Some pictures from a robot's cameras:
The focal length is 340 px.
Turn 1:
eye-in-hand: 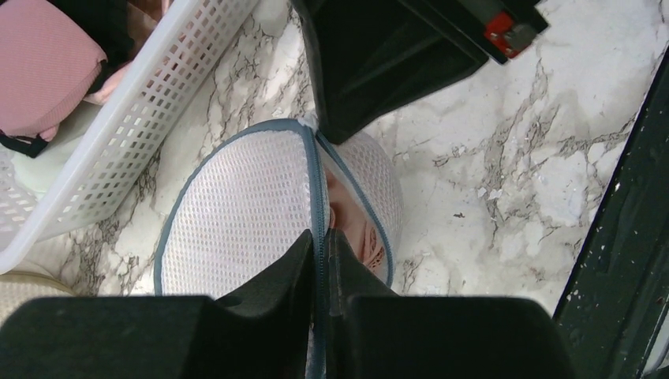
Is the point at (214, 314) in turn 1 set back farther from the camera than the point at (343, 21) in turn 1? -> Nope
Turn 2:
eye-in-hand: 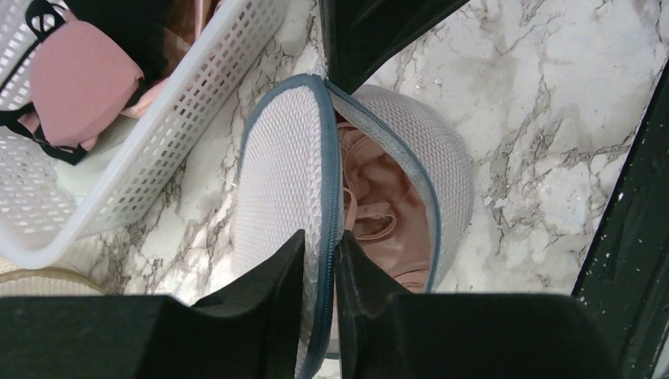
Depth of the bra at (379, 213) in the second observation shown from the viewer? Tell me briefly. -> Roughly 0.189m from the viewpoint.
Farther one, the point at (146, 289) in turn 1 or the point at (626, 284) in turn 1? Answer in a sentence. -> It would be the point at (146, 289) in turn 1.
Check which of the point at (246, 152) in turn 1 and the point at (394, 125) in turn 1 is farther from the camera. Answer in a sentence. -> The point at (394, 125) in turn 1 is farther.
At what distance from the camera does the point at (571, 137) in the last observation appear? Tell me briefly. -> About 0.281m.
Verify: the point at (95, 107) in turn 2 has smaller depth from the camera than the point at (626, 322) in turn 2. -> Nope
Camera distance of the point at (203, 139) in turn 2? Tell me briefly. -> Close to 0.360m.
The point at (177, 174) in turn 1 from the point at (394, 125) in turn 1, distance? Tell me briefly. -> 0.209m
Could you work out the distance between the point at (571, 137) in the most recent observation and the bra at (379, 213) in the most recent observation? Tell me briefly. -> 0.204m
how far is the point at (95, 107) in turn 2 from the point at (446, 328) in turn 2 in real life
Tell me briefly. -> Around 0.382m.
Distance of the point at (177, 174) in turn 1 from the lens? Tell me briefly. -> 0.327m or so.
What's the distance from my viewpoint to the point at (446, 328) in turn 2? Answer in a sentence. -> I'd say 0.032m.
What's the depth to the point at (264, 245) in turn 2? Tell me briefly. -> Somewhere near 0.171m.
